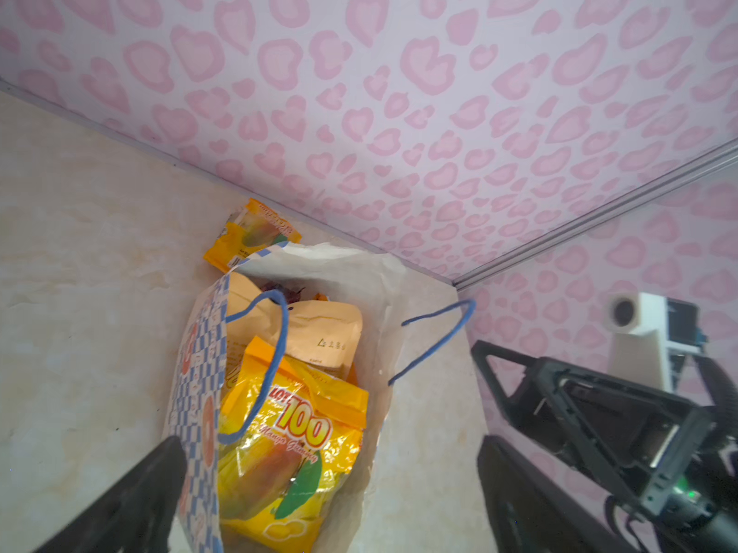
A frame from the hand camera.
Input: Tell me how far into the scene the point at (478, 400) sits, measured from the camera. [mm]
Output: It's roughly 888 mm from the lens.
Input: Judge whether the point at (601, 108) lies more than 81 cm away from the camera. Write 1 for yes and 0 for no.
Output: 0
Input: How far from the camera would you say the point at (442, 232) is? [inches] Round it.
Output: The point at (442, 232) sits about 34 in away.
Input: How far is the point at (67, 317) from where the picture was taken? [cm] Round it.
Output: Its depth is about 35 cm.
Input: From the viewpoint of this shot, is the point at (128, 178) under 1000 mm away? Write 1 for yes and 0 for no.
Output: 1
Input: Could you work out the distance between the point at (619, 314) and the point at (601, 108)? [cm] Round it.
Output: 50 cm or so.
